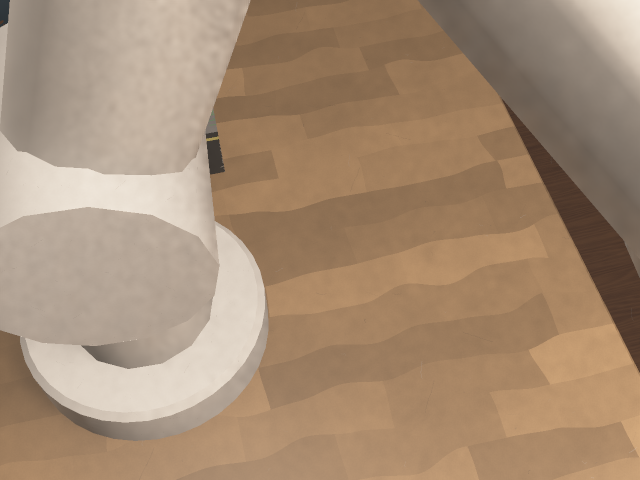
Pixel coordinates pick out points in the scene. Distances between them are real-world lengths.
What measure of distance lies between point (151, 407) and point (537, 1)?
0.34 m

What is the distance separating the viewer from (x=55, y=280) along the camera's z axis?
1.152 feet

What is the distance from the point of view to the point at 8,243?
1.069 feet

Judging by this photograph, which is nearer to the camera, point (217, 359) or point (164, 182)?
point (164, 182)

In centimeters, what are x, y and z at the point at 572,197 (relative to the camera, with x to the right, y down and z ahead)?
(49.6, -8.3, 165.7)

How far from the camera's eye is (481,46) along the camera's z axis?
0.619 feet

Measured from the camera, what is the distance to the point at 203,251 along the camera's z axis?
0.35 meters

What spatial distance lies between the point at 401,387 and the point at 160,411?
0.14m

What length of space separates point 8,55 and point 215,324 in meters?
0.21

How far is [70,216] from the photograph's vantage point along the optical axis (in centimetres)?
31.8

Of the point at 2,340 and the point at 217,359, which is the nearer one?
the point at 217,359

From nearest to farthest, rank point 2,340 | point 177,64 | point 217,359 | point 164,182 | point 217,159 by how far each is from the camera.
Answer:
1. point 177,64
2. point 164,182
3. point 217,359
4. point 2,340
5. point 217,159

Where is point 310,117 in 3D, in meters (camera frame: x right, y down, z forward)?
(-0.007, -0.089, 0.611)

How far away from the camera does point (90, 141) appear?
314 millimetres

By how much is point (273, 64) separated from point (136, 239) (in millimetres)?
335

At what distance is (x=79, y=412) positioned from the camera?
0.45 meters

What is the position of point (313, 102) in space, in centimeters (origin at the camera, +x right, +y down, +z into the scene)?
(-0.5, -10.1, 61.9)

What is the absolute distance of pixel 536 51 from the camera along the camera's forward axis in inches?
6.90

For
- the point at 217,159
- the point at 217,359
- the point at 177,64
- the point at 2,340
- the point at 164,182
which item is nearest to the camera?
the point at 177,64

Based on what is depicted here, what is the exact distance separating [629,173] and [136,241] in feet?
0.70

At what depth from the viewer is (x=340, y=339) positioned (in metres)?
0.51

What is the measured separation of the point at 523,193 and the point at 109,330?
0.30 meters

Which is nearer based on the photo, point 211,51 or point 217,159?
point 211,51
